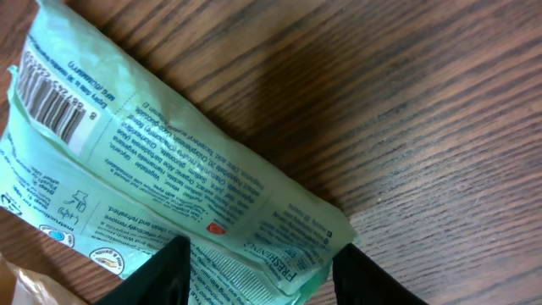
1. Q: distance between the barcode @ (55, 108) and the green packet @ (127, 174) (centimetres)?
2.6 centimetres
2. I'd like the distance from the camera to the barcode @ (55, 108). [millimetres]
75 millimetres
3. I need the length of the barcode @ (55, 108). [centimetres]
2.2 centimetres
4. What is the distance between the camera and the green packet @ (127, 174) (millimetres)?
79 millimetres
